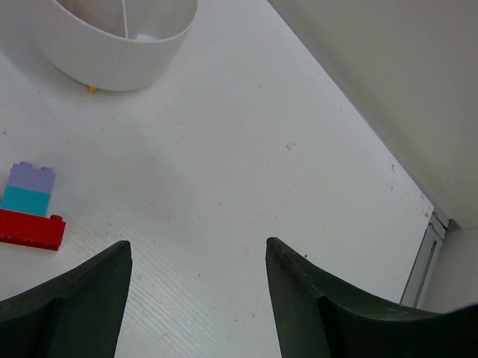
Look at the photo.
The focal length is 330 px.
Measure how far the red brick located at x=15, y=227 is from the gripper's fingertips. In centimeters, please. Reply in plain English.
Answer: Measured from the fingertips, the red brick located at x=15, y=227 is 17.1 centimetres away.
